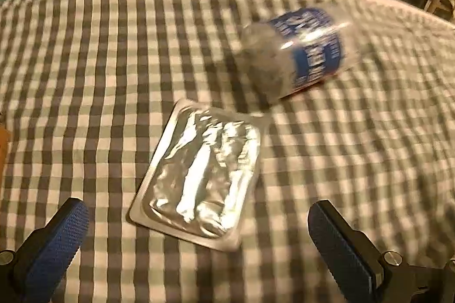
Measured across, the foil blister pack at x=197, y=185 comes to 0.07 m.
